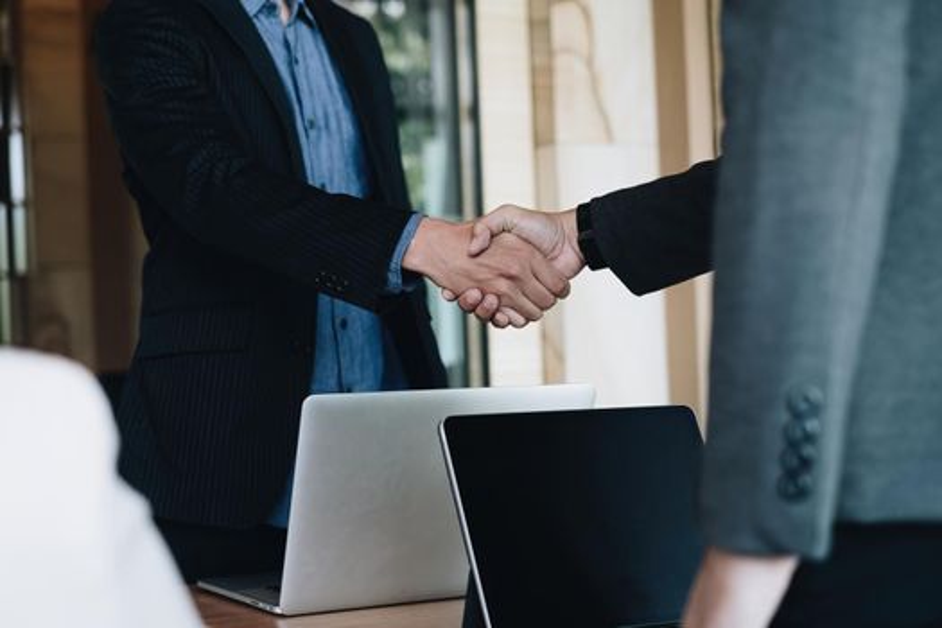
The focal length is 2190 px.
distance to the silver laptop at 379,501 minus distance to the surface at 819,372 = 2.0 feet
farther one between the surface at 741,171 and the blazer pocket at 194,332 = The blazer pocket at 194,332
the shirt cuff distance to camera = 8.3 feet
